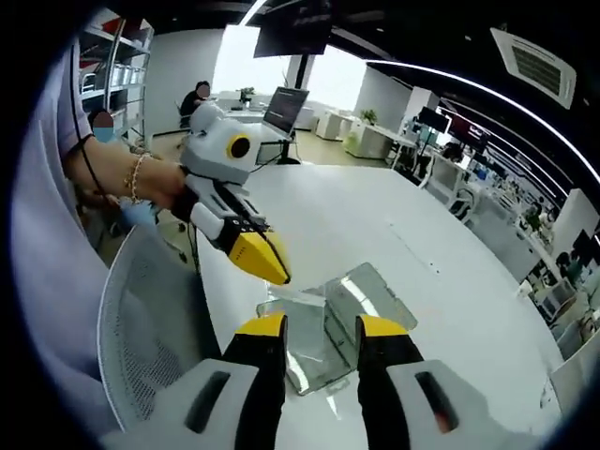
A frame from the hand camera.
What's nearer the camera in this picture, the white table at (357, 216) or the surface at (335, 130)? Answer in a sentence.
The white table at (357, 216) is nearer the lens.
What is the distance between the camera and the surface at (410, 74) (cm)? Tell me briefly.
About 395 cm.
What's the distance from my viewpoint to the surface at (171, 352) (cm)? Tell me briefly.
20 cm or so.
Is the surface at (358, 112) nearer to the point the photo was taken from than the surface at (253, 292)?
no
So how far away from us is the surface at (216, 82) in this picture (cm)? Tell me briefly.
About 297 cm.
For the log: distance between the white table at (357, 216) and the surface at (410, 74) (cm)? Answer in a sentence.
That's roughly 615 cm.
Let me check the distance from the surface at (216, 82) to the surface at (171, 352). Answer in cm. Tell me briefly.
approx 471 cm
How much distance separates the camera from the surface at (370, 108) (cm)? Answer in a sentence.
That's 494 cm.
